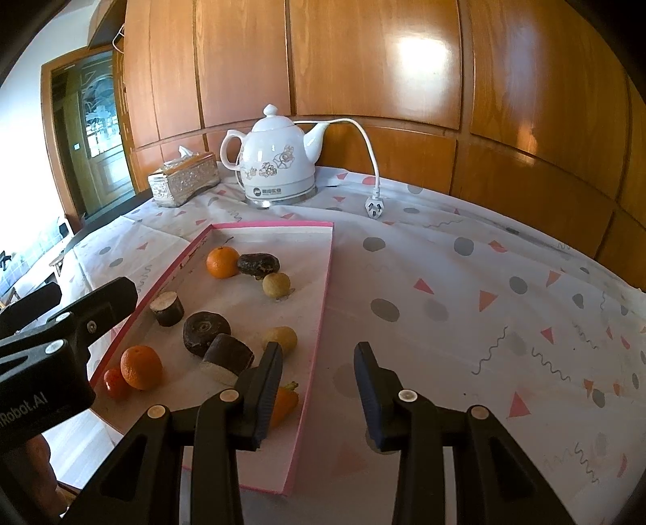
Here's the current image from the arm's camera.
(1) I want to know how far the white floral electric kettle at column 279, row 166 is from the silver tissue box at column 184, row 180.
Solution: 283mm.
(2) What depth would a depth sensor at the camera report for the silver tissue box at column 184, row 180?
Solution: 506mm.
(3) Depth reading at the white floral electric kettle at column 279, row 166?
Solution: 396mm.
